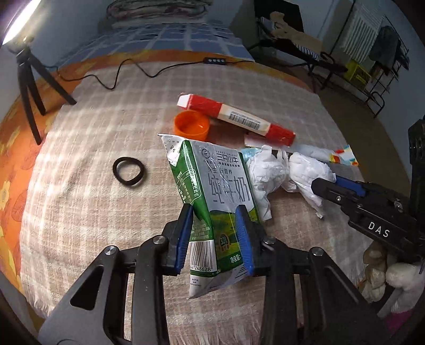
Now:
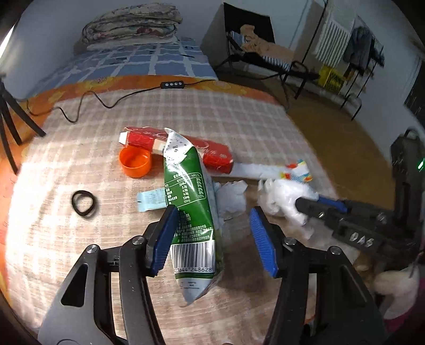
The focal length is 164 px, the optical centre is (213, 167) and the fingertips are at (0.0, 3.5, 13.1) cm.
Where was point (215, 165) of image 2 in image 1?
[280, 140]
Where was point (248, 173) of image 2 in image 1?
[301, 150]
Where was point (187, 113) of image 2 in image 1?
[235, 89]
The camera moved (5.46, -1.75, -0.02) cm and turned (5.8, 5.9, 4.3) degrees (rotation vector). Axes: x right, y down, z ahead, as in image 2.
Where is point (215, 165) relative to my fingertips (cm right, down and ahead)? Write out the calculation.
Same point in image 1: (280, 140)
Lens distortion: too large to triangulate
Depth ≈ 20.6 cm
Right of the camera = (x - centre x) * depth / focal length = (215 - 213) * 20.6 / 164 = 0.3 cm
Down from the camera = (y - centre y) * depth / focal length = (165 - 167) * 20.6 / 164 = -0.3 cm
Offset = (right, down, depth) - fingertips = (0.3, -0.3, 20.6) - (0.0, 3.5, 13.1) = (0.3, -3.8, 7.5) cm
Between the fingers? no
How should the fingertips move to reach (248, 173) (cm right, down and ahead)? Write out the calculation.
Same point in image 1: (301, 150)
Lens distortion: too large to triangulate
Depth ≈ 24.6 cm
Right of the camera = (x - centre x) * depth / focal length = (248 - 213) * 24.6 / 164 = 5.2 cm
Down from the camera = (y - centre y) * depth / focal length = (173 - 167) * 24.6 / 164 = 0.9 cm
Offset = (right, down, depth) - fingertips = (5.2, 0.9, 24.6) - (0.0, 3.5, 13.1) = (5.2, -2.6, 11.5) cm
Between the fingers? no
